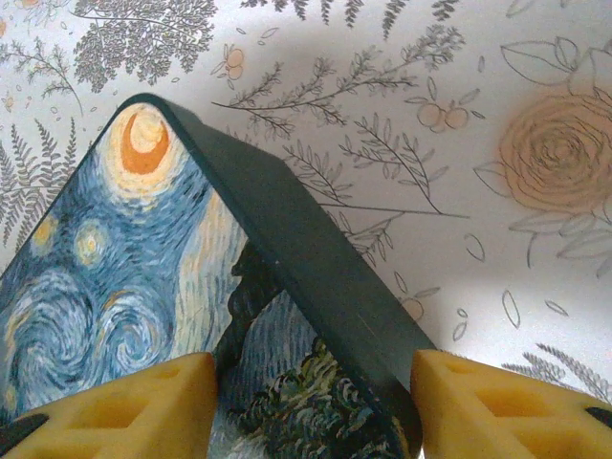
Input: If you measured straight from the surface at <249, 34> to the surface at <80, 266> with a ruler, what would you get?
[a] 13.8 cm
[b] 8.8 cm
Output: [a]
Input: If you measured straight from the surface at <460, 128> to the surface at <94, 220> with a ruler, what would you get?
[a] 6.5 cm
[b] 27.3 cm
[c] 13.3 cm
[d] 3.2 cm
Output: [c]
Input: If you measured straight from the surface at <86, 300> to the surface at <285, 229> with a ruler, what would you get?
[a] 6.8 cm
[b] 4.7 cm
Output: [a]
